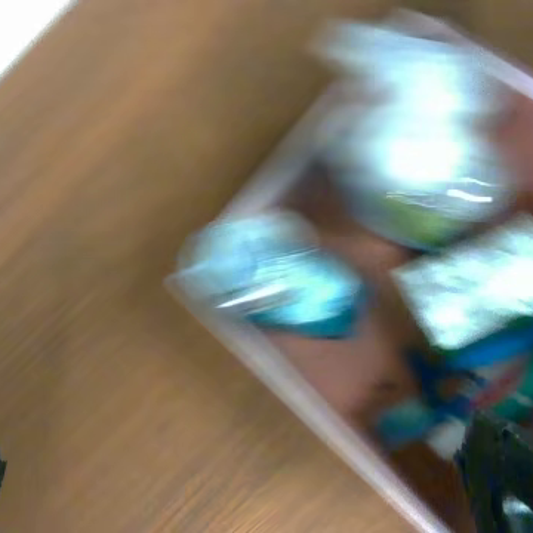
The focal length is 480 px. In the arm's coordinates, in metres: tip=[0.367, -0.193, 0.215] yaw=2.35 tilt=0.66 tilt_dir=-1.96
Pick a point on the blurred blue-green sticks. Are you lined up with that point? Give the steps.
Blurred blue-green sticks: pixel (521, 354)
Spot straight below the gripper: (332, 370)
Error right in the image: about 0.107 m
Error up in the image: about 0.013 m
Image right, in the arm's axes = (cos(yaw), sin(yaw)) = (cos(2.35), sin(2.35)) = (-0.703, 0.711)
Image up, in the arm's axes = (-sin(yaw), cos(yaw)) = (-0.711, -0.703)
Move = error right * image right + error up * image up = 0.107 * (-0.703, 0.711) + 0.013 * (-0.711, -0.703) = (-0.084, 0.067) m
New position = tip + move = (0.367, -0.193) + (-0.084, 0.067) = (0.283, -0.126) m
Length of the move = sqrt((-0.084)^2 + 0.067^2) = 0.107 m
Lined up (within 0.02 m)? 0.107 >= 0.02, so no
